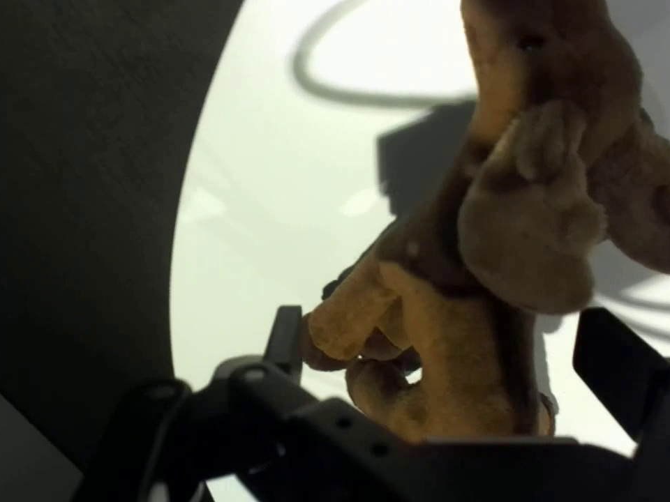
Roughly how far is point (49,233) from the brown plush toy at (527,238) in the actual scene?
149.8 centimeters
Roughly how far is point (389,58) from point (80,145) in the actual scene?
119.1 centimeters
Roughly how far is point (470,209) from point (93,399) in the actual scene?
189.6 centimeters
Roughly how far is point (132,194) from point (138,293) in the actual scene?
31.4 centimeters
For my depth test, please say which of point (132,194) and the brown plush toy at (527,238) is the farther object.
point (132,194)
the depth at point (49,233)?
139.3 centimeters
